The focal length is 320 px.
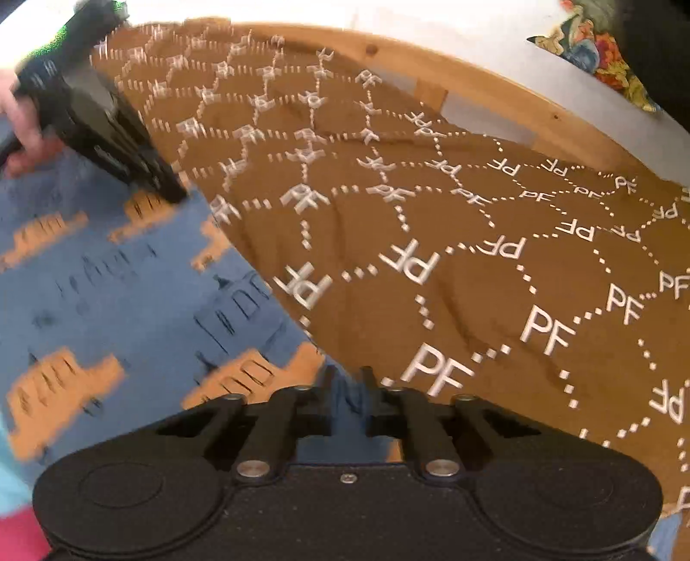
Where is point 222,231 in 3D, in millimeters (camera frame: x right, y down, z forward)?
(-91, -48, 216)

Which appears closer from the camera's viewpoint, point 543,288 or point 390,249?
point 543,288

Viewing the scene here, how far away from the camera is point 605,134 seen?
0.29 meters

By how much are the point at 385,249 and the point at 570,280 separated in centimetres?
13.0

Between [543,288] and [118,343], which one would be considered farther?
[543,288]

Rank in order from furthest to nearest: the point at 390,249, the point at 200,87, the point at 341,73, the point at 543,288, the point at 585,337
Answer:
the point at 341,73, the point at 200,87, the point at 390,249, the point at 543,288, the point at 585,337

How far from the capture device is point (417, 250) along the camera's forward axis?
0.702ft

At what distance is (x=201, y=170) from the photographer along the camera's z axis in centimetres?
28.1

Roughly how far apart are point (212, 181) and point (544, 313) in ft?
0.93

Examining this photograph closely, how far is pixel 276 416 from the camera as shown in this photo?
7.8cm

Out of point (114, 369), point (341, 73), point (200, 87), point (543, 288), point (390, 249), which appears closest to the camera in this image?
point (114, 369)

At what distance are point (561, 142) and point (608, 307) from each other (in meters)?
0.30

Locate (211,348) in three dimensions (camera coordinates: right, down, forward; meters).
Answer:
(-0.075, 0.027, 0.162)

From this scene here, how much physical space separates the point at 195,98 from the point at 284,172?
0.683ft

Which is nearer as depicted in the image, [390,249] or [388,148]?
[390,249]

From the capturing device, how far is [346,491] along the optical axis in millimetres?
50

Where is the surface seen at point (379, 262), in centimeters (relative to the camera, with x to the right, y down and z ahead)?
(2.0, -2.4, 21.3)

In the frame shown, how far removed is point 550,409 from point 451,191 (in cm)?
19.5

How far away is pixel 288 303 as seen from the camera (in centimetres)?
20.2

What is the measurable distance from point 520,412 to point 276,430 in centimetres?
13.6

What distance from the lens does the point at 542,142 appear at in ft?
1.14

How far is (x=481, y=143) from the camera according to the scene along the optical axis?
1.094 ft

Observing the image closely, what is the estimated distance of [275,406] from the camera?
0.08 meters
